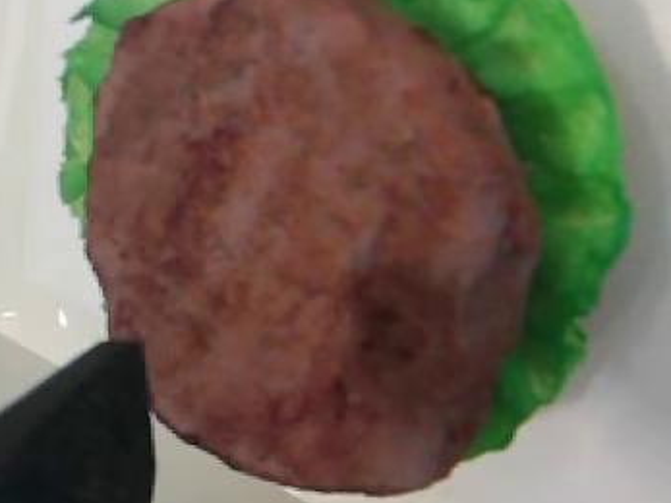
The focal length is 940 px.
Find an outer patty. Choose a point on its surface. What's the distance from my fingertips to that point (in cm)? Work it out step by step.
Where the fingertips would meet: pixel (425, 401), depth ≈ 12.2 cm
Outer patty: pixel (314, 227), depth ≈ 14.6 cm
Ahead = object depth − fingertip depth = 14.6 − 12.2 = 2.4 cm
Right of the fingertips ≈ -1.7 cm
Down from the fingertips ≈ -2.2 cm
Total distance = √(ahead² + right² + down²) = √(2.4² + (-1.7)² + (-2.2)²) = 3.7 cm
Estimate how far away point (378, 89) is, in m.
0.15
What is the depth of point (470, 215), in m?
0.14
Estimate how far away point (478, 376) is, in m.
0.15
